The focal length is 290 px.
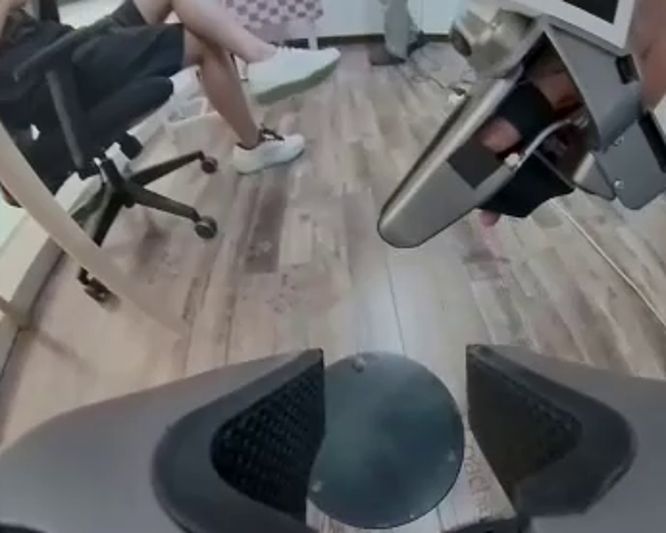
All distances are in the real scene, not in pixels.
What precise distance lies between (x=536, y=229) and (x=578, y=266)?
0.568 ft

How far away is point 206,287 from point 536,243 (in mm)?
943

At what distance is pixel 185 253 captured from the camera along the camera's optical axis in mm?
894

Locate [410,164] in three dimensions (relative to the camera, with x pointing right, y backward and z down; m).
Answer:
(0.290, -1.027, -0.387)

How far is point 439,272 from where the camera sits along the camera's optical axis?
72.4cm

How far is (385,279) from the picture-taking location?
73.8 centimetres

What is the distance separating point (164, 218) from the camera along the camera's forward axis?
3.330 ft

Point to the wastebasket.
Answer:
(389, 456)

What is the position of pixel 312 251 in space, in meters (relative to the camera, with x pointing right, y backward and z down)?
(-0.058, -0.833, -0.043)

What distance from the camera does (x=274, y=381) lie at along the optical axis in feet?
0.26

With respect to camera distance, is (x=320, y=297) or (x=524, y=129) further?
(x=320, y=297)

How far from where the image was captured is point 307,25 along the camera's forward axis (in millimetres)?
2010

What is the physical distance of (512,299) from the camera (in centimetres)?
63.9

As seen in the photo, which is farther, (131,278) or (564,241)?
(131,278)

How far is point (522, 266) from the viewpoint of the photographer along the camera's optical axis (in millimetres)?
685

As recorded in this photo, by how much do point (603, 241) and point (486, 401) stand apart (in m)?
0.99

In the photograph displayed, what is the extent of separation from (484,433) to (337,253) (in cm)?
73.5

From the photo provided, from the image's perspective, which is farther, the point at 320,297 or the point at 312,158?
the point at 312,158
